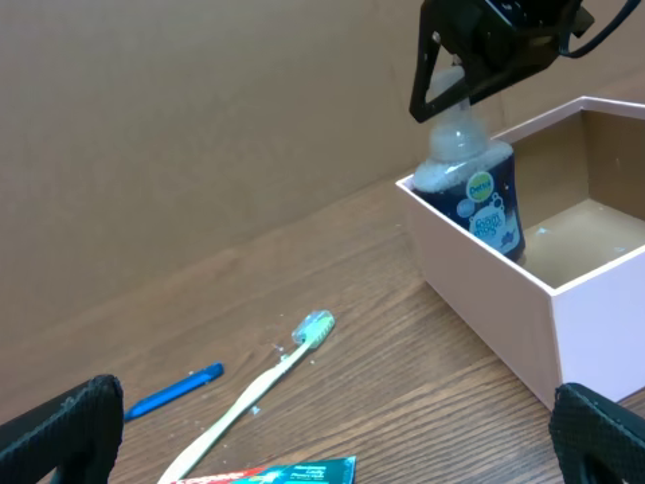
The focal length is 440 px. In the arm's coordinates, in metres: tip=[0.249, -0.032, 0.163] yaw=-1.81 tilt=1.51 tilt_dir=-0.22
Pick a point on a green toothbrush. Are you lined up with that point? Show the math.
Green toothbrush: pixel (311, 331)
Spot straight below the gripper: below the image
Error right in the image ~ -0.085 m
Error up in the image ~ 0.229 m
Image right, in the arm's axes = (cos(yaw), sin(yaw)) = (cos(-1.81), sin(-1.81)) = (-0.237, -0.972)
Image up, in the arm's axes = (-sin(yaw), cos(yaw)) = (0.972, -0.237)
Move = error right * image right + error up * image up = -0.085 * (-0.237, -0.972) + 0.229 * (0.972, -0.237) = (0.243, 0.028) m
Goal = tip + move = (0.249, -0.032) + (0.243, 0.028) = (0.492, -0.004) m
Distance to move = sqrt(0.243**2 + 0.028**2) = 0.245 m
Lined up (within 0.02 m)? 0.245 >= 0.02, so no
